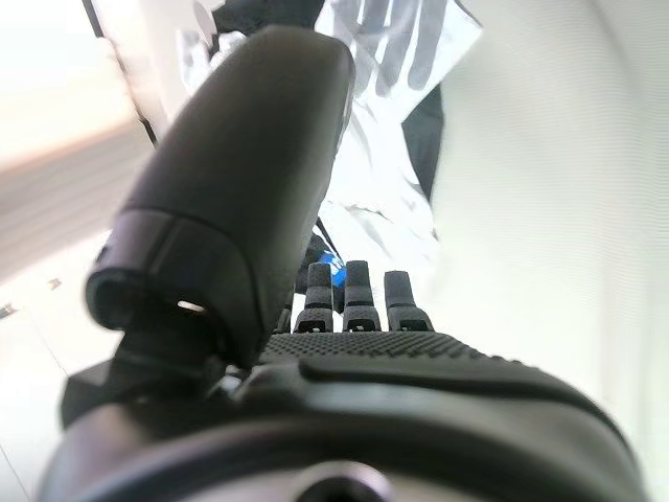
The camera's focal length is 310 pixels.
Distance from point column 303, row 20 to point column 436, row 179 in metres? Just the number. 0.197
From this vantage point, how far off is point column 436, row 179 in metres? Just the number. 0.317
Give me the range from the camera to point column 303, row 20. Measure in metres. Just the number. 0.300
